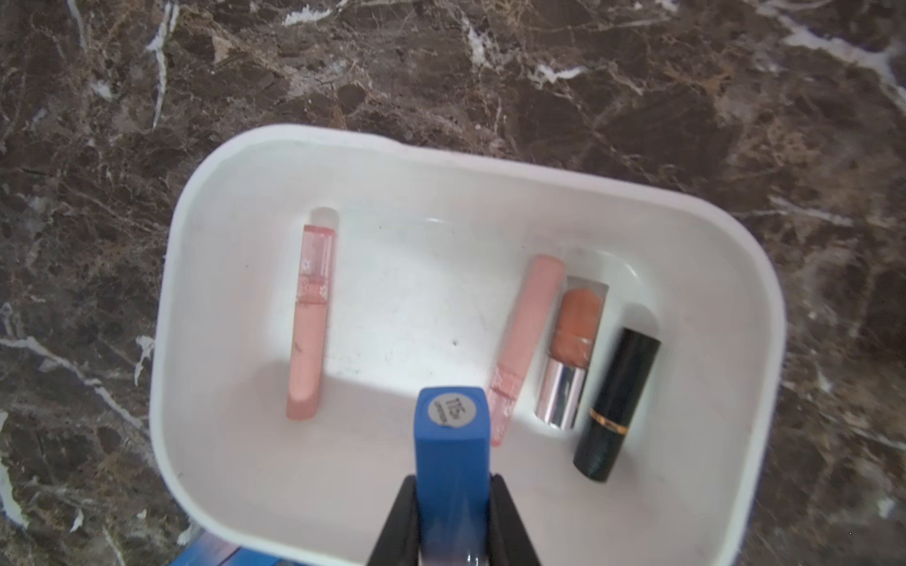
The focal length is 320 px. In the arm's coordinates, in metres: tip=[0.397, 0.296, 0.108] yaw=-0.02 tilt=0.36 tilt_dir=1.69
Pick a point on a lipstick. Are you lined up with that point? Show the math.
Lipstick: pixel (451, 440)
Where the gripper would land: (451, 464)
Offset right in the image ≈ 0.001 m
Offset up in the image ≈ 0.018 m
Image right, in the arm's axes = (cos(yaw), sin(yaw)) = (cos(-0.02), sin(-0.02)) = (1.000, -0.020)
Image up, in the arm's axes = (-sin(yaw), cos(yaw)) = (0.020, 1.000)
Move = offset right × image right + offset up × image up = 0.001 × (1.000, -0.020) + 0.018 × (0.020, 1.000) = (0.001, 0.018) m
Goal = tip + move = (0.397, 0.296) + (0.001, 0.018) = (0.398, 0.314) m
Distance to move = √(0.001² + 0.018²) = 0.018 m
Lined up (within 0.02 m)? 0.018 < 0.02, so yes
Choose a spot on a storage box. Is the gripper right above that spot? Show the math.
Storage box: pixel (490, 166)
Where the gripper would land: (451, 464)
Offset right in the image ≈ 0.012 m
Offset up in the image ≈ 0.089 m
Image right, in the arm's axes = (cos(yaw), sin(yaw)) = (cos(-0.02), sin(-0.02)) = (1.000, -0.020)
Image up, in the arm's axes = (-sin(yaw), cos(yaw)) = (0.020, 1.000)
Move = offset right × image right + offset up × image up = 0.012 × (1.000, -0.020) + 0.089 × (0.020, 1.000) = (0.014, 0.089) m
Goal = tip + move = (0.397, 0.296) + (0.014, 0.089) = (0.411, 0.385) m
Distance to move = √(0.014² + 0.089²) = 0.090 m
Lined up (within 0.02 m)? 0.090 ≥ 0.02, so no
